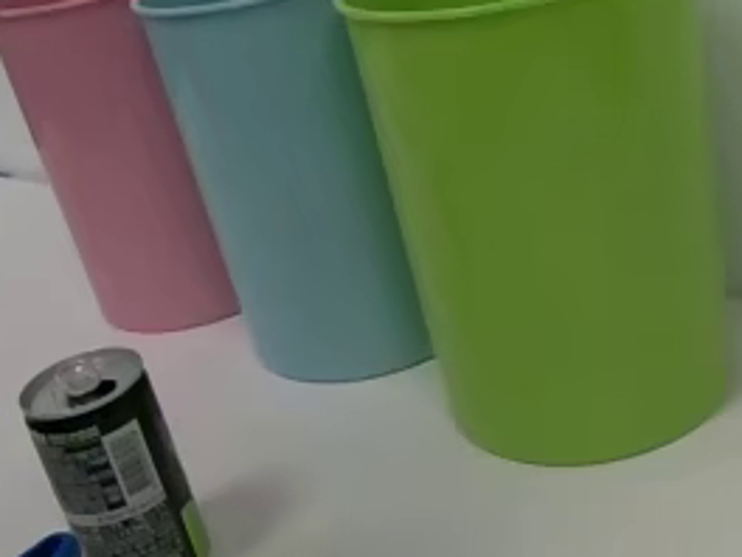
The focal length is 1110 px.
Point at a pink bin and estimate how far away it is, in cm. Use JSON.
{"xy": [113, 136], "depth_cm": 66.2}
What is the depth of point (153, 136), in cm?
66.4
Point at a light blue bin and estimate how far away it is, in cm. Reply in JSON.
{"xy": [302, 153], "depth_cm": 56.6}
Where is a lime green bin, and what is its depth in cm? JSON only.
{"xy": [557, 189], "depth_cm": 45.7}
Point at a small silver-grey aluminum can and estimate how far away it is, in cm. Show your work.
Pixel: (119, 474)
Opposite edges: (58, 501), (176, 454)
Size in pixels = √((176 − 58)² + (501 − 454)²) = 127 px
True size ≈ 5.1 cm
Distance = focal length × true size / size in pixels = 1110 × 5.1 / 127 = 44.6 cm
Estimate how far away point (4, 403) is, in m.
0.680
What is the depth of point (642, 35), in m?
0.440
